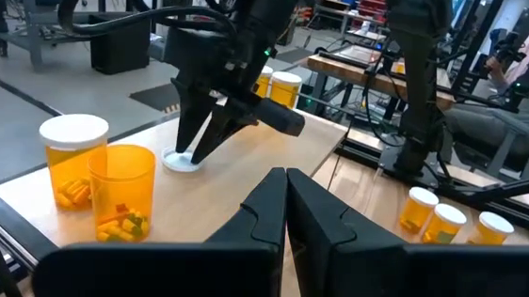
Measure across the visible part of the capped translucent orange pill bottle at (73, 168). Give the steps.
True span ≈ 7.6 cm
Edges: (73, 114), (73, 210)
Apparent span = 210 − 114 = 96 px
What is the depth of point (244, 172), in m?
0.34
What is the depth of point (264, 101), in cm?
32.1
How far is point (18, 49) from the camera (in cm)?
318.7
